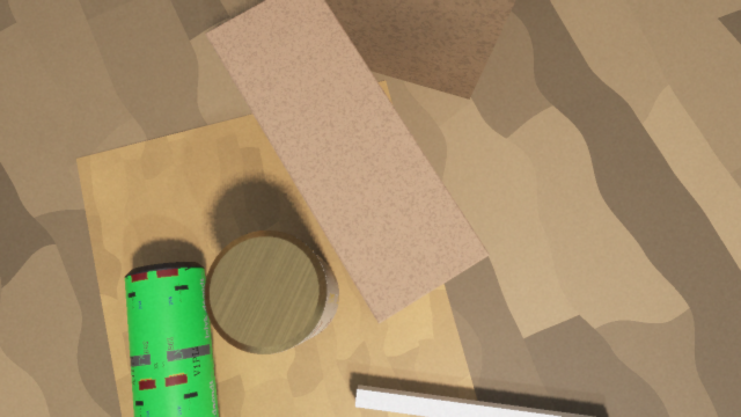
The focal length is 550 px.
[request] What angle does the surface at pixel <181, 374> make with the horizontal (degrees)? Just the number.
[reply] 29
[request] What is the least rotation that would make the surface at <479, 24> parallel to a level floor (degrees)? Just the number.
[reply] 90
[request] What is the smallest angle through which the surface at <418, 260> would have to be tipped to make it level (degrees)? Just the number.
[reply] 0
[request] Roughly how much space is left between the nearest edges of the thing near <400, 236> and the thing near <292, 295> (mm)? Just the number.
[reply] 10
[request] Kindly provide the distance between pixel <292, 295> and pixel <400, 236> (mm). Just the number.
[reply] 66
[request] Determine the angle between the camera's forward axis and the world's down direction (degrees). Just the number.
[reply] 10
